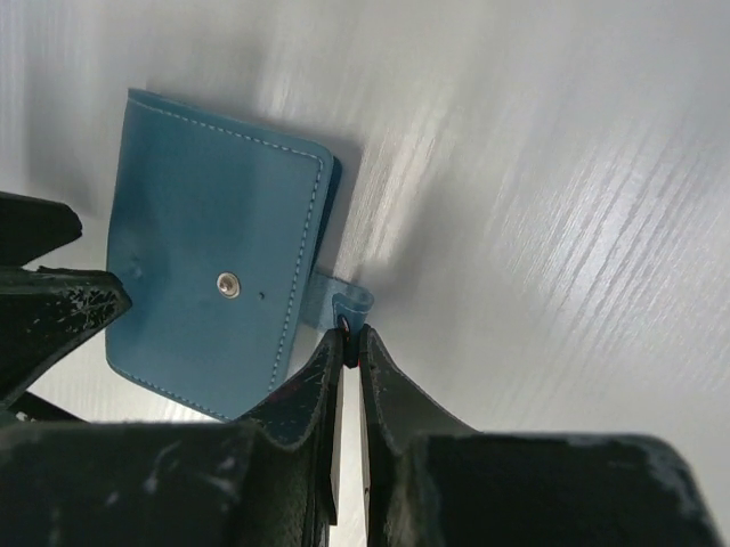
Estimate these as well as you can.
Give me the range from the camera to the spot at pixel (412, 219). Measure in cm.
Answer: 14.5cm
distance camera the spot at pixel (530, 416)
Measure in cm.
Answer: 15.4cm
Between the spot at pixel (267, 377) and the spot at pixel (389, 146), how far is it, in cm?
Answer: 8.8cm
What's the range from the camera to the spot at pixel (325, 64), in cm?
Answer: 13.9cm
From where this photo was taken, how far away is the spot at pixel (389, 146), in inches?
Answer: 5.5in
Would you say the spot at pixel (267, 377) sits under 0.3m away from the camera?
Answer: Yes
